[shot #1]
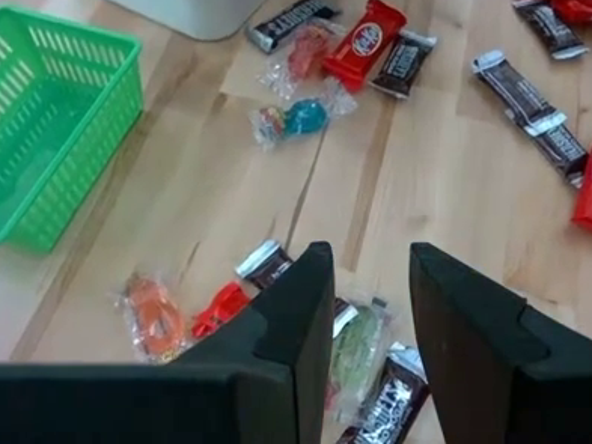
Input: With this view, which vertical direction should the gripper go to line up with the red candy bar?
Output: Up
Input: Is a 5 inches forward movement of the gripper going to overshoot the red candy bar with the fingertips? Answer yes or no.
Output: No
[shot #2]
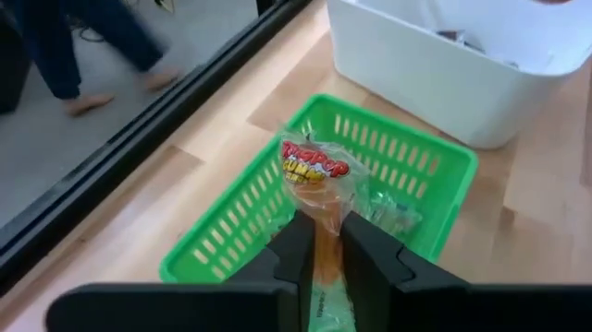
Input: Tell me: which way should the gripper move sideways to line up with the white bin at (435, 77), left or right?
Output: Right
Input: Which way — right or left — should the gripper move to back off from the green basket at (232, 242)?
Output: Right
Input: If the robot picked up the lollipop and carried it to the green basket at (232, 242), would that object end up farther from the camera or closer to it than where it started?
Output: Farther
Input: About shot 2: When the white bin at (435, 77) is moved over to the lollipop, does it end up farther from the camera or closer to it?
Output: Closer
